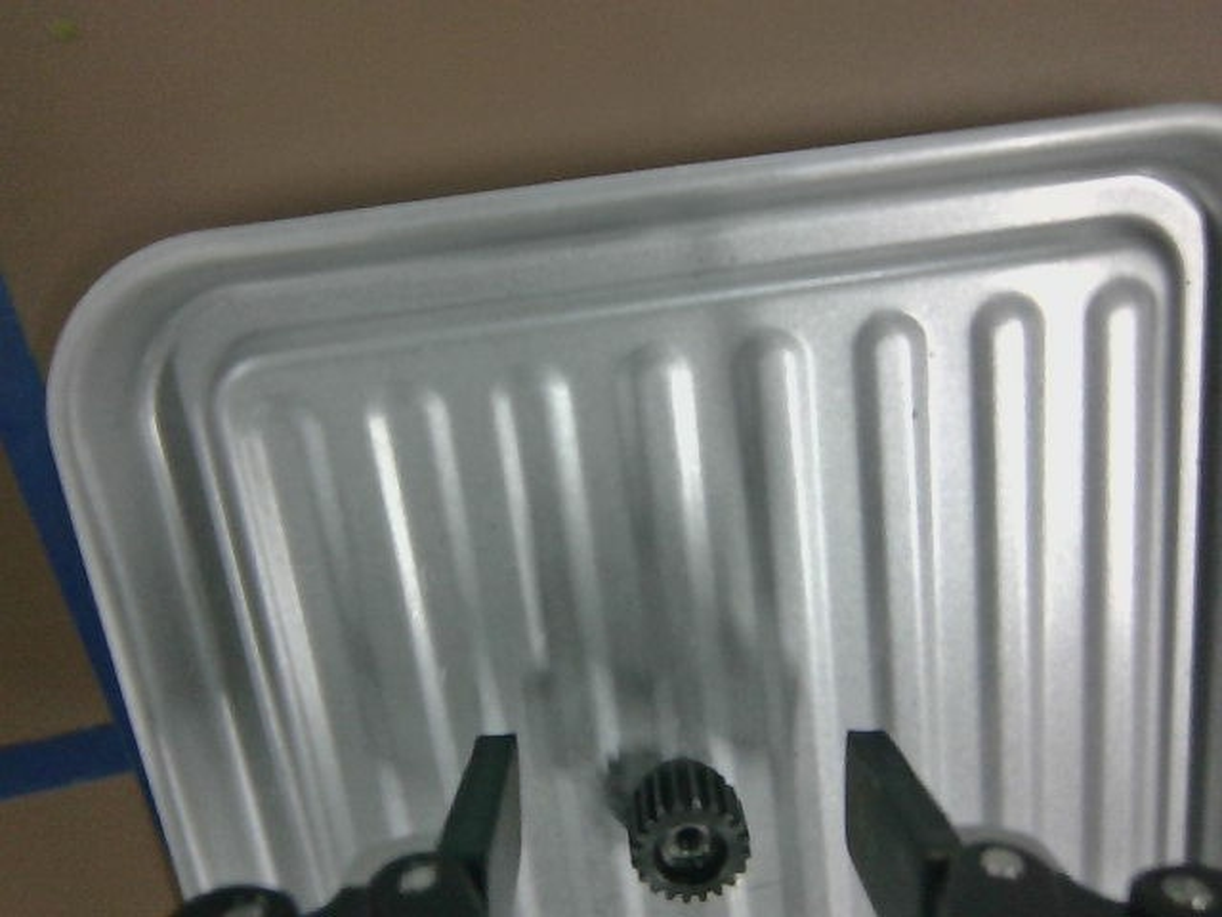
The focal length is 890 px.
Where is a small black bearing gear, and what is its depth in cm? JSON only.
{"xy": [690, 839], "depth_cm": 16.1}
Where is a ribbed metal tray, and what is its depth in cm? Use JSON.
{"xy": [722, 463], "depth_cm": 15.3}
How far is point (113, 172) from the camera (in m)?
0.136
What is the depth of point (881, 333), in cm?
15.0
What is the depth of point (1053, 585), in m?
0.164
